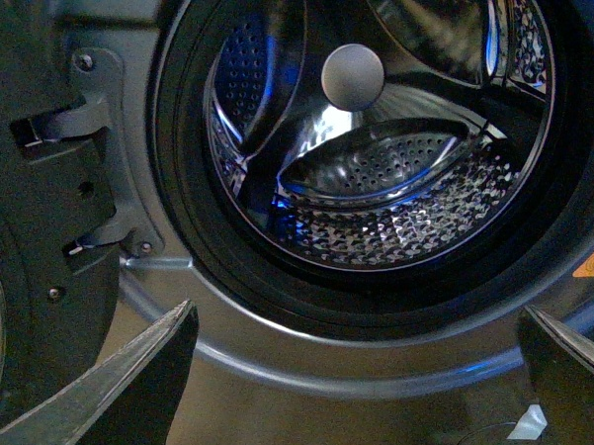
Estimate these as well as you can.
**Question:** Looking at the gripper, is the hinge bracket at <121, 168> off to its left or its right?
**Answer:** left

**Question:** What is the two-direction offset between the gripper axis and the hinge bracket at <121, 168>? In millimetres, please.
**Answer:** 152 left; 29 down

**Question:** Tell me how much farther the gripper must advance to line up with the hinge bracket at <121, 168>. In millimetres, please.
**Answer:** 196

